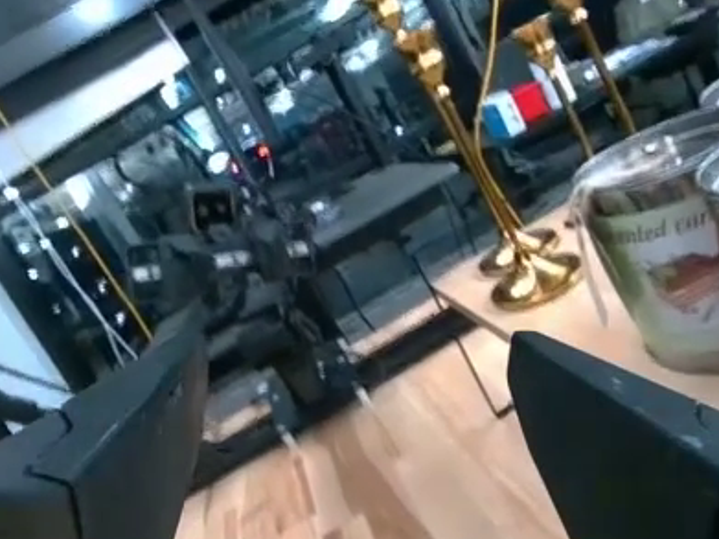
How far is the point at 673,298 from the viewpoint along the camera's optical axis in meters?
0.25

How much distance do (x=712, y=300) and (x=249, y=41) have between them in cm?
380.2

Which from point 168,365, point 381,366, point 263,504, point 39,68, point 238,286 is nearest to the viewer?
point 168,365

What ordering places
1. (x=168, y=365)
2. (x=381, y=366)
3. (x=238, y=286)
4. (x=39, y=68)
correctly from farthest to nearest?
(x=39, y=68), (x=381, y=366), (x=238, y=286), (x=168, y=365)

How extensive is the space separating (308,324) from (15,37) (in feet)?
11.75

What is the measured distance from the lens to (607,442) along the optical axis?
8.1 cm

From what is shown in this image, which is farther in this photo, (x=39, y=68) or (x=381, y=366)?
(x=39, y=68)

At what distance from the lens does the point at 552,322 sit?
1.211 feet

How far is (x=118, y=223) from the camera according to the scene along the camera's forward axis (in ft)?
11.90

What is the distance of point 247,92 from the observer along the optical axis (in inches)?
145.05

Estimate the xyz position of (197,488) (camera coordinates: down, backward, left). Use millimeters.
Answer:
(275, -743, 205)

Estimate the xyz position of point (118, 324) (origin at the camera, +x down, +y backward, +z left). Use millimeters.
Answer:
(348, -3651, 1522)

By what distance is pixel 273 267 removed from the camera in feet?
1.86

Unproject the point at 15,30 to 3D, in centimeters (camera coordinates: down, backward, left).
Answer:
(-143.4, -334.7, 206.5)

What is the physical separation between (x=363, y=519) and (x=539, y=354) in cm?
48.4

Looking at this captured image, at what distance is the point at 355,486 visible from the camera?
1.924ft

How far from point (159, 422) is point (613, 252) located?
0.23m

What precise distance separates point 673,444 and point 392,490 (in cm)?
51.6

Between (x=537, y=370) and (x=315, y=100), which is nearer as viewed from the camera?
(x=537, y=370)

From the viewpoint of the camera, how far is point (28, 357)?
3.37m

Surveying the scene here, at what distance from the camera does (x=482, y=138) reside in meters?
2.50

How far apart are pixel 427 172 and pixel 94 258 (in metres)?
2.97
